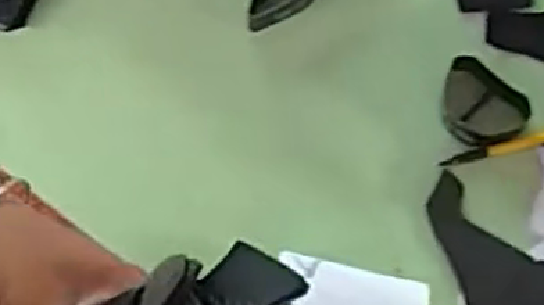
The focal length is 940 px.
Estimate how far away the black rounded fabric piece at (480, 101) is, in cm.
85.9
